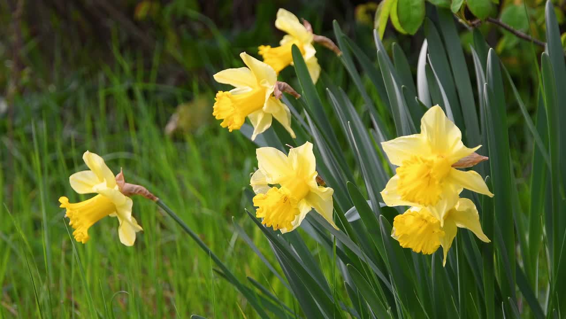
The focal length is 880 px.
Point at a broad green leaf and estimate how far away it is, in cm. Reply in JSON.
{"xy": [501, 173], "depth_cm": 67.6}
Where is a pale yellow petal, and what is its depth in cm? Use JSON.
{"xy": [441, 134], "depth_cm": 59.3}
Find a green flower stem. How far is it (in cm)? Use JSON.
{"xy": [215, 259], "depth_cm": 73.0}
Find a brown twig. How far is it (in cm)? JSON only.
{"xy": [510, 30], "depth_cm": 78.4}
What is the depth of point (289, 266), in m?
0.686
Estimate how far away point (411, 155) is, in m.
0.602
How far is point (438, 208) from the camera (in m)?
0.591
